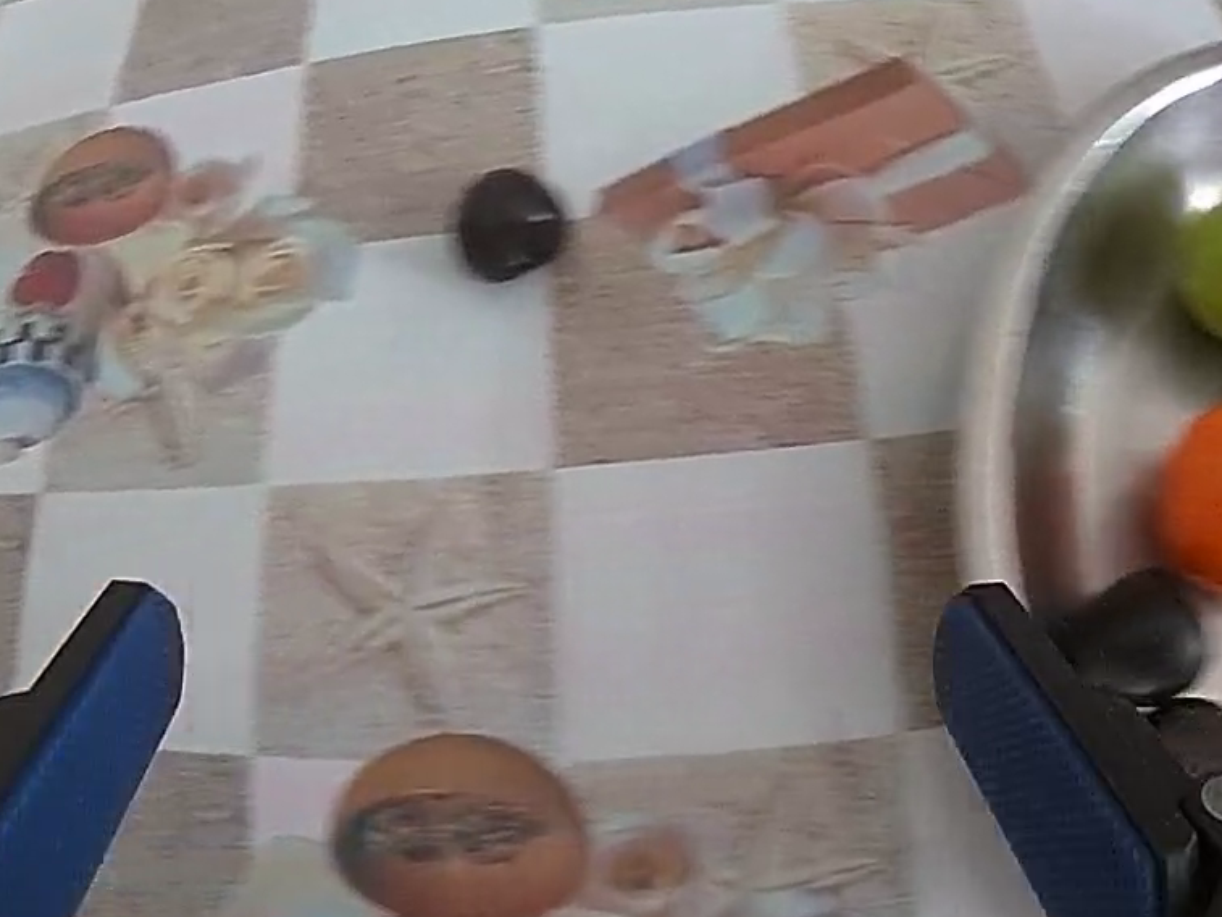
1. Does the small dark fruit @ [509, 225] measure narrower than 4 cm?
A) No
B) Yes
B) Yes
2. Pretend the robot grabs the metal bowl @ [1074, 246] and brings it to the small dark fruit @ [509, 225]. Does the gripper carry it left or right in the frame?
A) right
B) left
B) left
